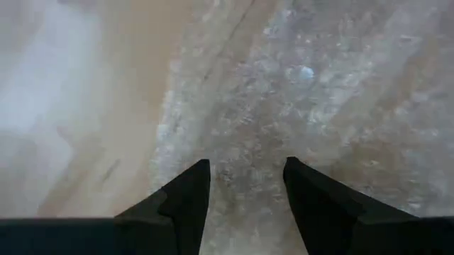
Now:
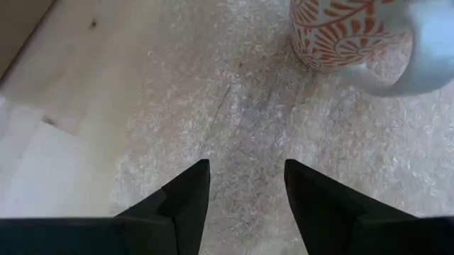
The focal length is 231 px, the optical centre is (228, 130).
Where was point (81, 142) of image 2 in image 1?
[89, 30]
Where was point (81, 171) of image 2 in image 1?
[84, 64]
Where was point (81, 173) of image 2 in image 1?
[85, 67]
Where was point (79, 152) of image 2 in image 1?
[86, 42]
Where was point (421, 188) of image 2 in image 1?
out of view
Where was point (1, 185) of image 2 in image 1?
[16, 70]
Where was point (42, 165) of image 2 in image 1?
[51, 53]
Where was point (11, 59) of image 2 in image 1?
out of view
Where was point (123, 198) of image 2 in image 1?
[120, 103]
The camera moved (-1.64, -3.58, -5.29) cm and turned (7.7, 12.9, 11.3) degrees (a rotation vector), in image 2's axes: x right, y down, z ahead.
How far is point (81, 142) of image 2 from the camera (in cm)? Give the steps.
In image 1: (89, 30)
Lens distortion: small
Corrected for the turn = (89, 30) rotated by (-7.7, -12.9, -11.3) degrees = (-3, 88)
Disparity in x = -3 - 81 = -84 px
Pixels from centre = -3 - 228 = -231 px
Depth = (focal length × move right - pixels from centre × move ahead) / disparity = (231 × (-1.64) - (-231) × (-5.29)) / (-84) = (-378.84 - 1221.99) / (-84) = -1600.83 / (-84) = 19.1 cm
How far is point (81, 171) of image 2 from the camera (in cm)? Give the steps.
In image 1: (84, 64)
Lens distortion: small
Corrected for the turn = (84, 64) rotated by (-7.7, -12.9, -11.3) degrees = (-6, 127)
Disparity in x = -6 - 81 = -87 px
Pixels from centre = -6 - 228 = -234 px
Depth = (focal length × move right - pixels from centre × move ahead) / disparity = (231 × (-1.64) - (-234) × (-5.29)) / (-87) = (-378.84 - 1237.86) / (-87) = -1616.7 / (-87) = 18.6 cm
